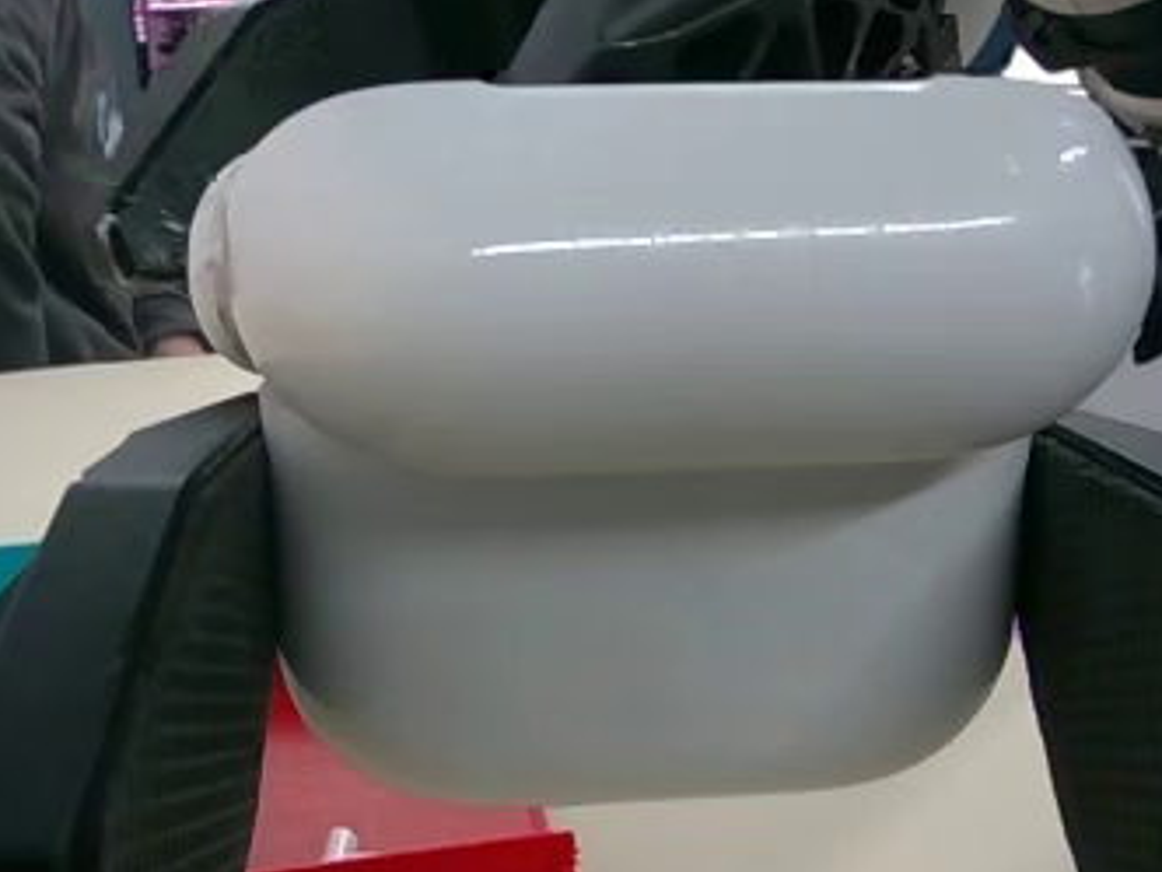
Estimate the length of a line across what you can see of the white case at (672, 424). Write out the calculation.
Physical span ≈ 4.7 cm
Opposite edges: (670, 87), (675, 798)
Span in the image = √((675 - 670)² + (798 - 87)²) = 711 px
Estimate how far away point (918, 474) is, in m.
0.086
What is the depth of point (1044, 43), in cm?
30.0
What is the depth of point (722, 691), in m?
0.088
